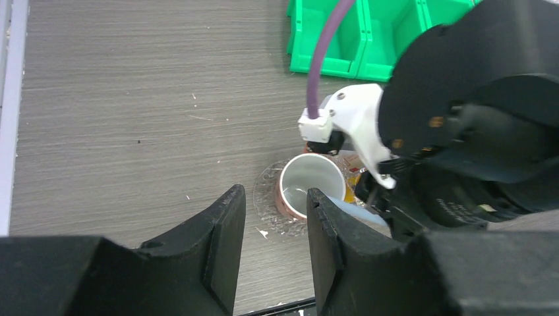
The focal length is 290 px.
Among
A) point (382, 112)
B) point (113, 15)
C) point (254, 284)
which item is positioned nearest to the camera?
point (382, 112)

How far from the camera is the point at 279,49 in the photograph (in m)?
0.525

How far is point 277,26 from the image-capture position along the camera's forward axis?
0.542 metres

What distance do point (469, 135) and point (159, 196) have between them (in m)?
0.391

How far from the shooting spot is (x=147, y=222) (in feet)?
1.280

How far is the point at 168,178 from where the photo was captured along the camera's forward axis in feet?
1.359

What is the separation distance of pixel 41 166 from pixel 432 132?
47.7 cm

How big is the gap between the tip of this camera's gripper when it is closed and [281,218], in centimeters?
28.6

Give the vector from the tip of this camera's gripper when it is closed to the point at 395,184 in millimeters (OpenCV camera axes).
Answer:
(84, 0, 49)

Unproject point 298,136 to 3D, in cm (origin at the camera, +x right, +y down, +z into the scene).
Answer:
(3.2, -3.9, 47.6)

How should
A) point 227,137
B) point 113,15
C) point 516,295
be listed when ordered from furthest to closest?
point 113,15 → point 227,137 → point 516,295

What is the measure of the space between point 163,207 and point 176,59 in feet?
0.817

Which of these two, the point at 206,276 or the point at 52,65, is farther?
the point at 52,65

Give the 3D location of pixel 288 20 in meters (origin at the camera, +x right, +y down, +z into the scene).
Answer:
(0.018, -0.271, 0.552)

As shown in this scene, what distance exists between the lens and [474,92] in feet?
0.293

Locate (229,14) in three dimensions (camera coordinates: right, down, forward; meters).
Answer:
(-0.093, -0.273, 0.530)

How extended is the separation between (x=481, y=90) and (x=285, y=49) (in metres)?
0.481

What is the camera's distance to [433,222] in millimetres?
194

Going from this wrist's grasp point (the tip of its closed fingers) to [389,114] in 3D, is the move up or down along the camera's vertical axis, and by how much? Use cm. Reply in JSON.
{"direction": "up", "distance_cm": 3.7}

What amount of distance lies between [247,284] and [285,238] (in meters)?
0.082

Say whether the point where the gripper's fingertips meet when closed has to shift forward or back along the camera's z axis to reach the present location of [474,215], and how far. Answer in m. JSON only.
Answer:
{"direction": "forward", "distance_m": 0.019}

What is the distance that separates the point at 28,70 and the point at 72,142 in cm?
14.0

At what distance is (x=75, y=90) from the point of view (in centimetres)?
42.9

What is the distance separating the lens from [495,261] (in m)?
0.033

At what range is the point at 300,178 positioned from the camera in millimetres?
393

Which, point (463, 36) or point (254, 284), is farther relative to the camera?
point (254, 284)
